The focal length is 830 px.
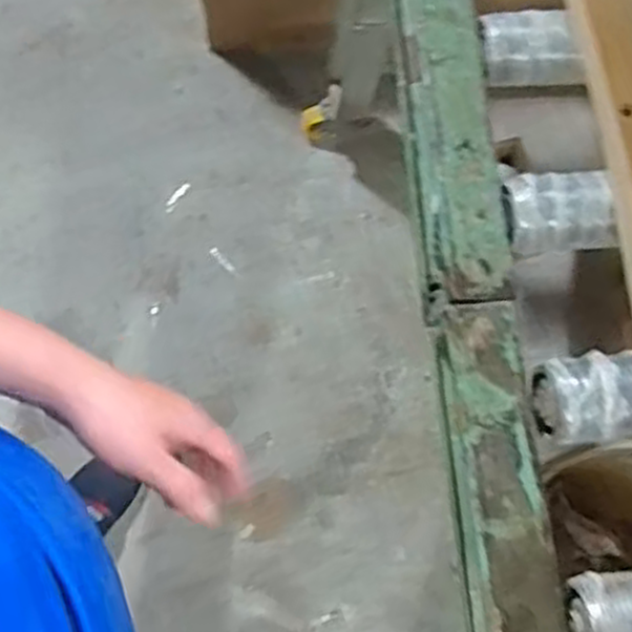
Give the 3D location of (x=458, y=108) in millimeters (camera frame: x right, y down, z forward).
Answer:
(115, -169, 658)

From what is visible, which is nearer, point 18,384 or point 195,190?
point 18,384

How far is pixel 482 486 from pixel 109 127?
3.460 feet

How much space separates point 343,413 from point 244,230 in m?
0.343

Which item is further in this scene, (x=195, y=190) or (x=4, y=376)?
(x=195, y=190)

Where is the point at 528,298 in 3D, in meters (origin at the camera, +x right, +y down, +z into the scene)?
(0.366, -0.034, 1.427)

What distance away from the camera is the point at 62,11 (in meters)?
1.490

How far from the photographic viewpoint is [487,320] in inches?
24.06

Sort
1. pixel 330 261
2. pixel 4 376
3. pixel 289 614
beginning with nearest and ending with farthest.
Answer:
pixel 4 376
pixel 289 614
pixel 330 261

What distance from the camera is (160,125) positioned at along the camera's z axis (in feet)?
4.652

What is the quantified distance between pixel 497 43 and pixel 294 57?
2.889 ft

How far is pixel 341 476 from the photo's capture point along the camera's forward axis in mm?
1322

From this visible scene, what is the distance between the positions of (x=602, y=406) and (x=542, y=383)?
0.046 meters

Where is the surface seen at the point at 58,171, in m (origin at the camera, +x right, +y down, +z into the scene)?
(-0.433, -0.247, 1.403)

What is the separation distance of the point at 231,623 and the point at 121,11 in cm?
105.9

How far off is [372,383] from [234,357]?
0.735ft

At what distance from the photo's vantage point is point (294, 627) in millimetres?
1268

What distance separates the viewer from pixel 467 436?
0.596 m

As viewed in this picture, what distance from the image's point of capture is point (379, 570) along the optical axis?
1.279 meters

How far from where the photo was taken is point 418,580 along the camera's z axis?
1267mm

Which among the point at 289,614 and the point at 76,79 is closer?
the point at 289,614

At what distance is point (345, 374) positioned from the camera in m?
1.351

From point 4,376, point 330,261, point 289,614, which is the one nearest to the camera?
point 4,376
